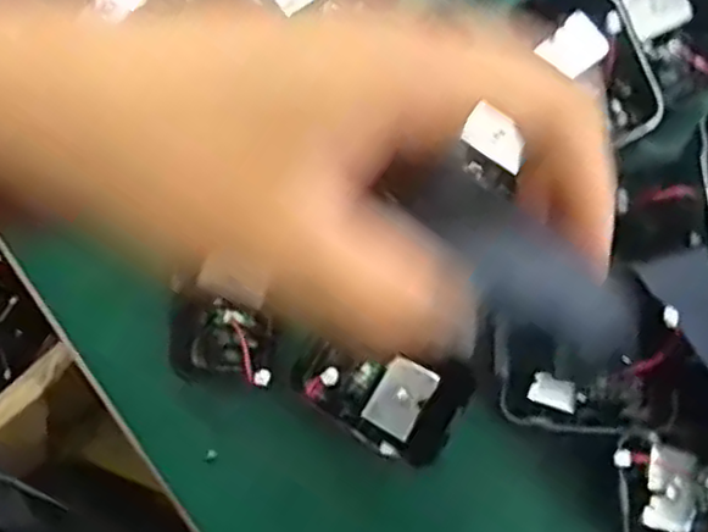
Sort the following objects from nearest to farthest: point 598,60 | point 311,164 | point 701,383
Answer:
point 311,164 < point 701,383 < point 598,60

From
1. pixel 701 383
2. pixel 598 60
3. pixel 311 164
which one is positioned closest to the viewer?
pixel 311 164

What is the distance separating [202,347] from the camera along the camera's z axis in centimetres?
33.2

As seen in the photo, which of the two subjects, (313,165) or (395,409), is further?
(395,409)

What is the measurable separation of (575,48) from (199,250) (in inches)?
9.32

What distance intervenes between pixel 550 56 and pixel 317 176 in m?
0.221

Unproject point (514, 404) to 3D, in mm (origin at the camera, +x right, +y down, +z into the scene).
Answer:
(59, 51, 303)

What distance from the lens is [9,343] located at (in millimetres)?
579

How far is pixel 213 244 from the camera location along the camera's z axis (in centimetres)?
15.9

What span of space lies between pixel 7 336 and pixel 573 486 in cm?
41.5

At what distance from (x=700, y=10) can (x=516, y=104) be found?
0.722 feet

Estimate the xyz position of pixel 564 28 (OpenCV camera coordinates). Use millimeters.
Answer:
(87, -98, 341)

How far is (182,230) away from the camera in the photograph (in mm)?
160

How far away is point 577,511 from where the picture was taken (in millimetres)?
326

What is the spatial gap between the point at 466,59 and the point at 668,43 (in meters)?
0.219

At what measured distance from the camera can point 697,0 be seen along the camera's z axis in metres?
0.344

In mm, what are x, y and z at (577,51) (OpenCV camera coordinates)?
(93, -89, 344)

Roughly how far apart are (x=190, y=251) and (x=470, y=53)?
0.221 feet

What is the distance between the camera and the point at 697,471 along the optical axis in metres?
0.310

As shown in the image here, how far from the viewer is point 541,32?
0.345m

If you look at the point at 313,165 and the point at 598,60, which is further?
the point at 598,60

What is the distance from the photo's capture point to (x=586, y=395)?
32.0 centimetres

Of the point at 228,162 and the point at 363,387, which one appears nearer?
the point at 228,162
